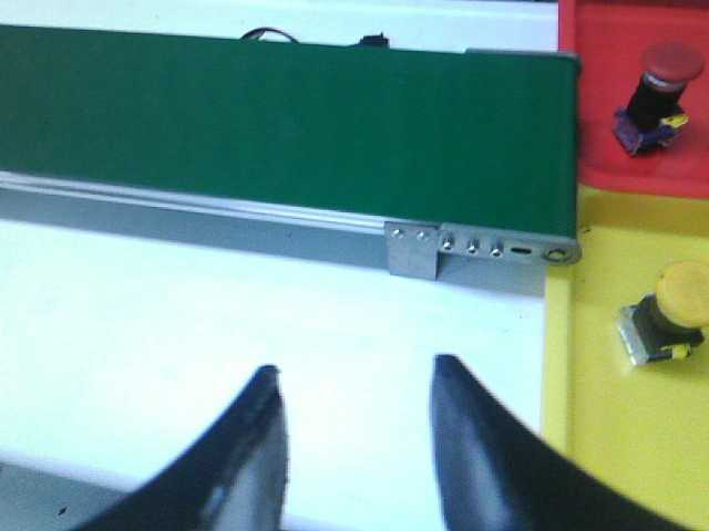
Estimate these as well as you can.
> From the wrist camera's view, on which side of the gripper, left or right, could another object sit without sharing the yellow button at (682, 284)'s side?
left
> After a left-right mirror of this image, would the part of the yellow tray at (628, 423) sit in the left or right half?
left
